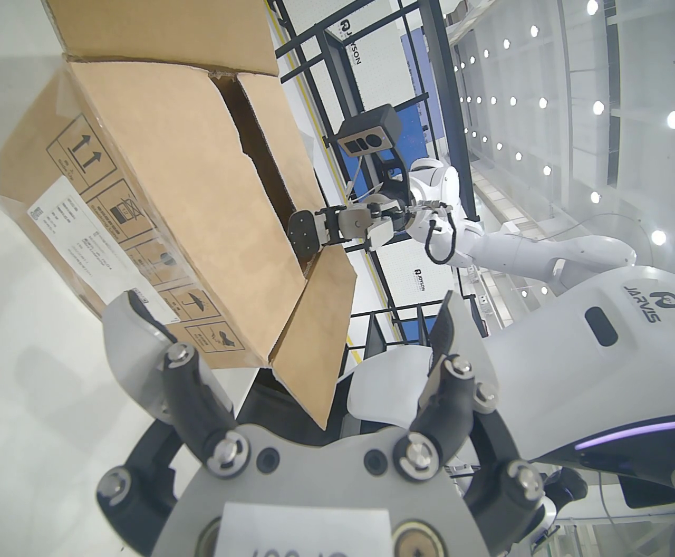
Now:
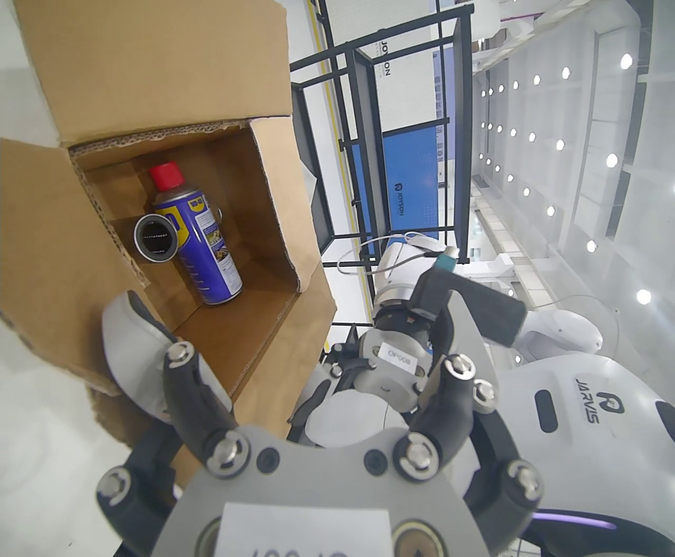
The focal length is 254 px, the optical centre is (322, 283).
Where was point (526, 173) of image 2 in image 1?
[514, 138]
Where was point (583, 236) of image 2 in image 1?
[585, 188]
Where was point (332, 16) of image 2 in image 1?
[294, 20]
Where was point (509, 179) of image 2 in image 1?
[498, 147]
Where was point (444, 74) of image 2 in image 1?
[415, 53]
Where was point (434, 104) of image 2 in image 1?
[411, 86]
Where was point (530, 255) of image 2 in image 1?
[535, 218]
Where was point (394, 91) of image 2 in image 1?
[368, 80]
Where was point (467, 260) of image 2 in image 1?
[476, 220]
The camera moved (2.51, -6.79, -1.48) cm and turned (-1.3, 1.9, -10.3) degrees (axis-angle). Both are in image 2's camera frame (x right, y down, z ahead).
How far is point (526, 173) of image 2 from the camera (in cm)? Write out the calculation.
Same point in image 1: (514, 138)
Lens distortion: too large to triangulate
Depth by eye ≈ 521.1 cm
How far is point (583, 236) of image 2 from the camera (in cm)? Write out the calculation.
Same point in image 1: (585, 188)
Lens distortion: too large to triangulate
Depth by eye ≈ 433.6 cm
